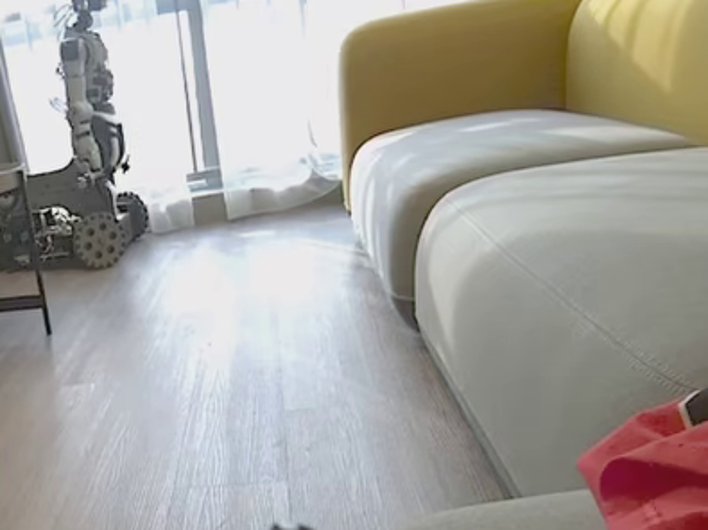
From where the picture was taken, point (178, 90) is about 3.92 meters away.
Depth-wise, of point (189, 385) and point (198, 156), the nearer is point (189, 385).
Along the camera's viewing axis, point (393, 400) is 1.66 meters out.
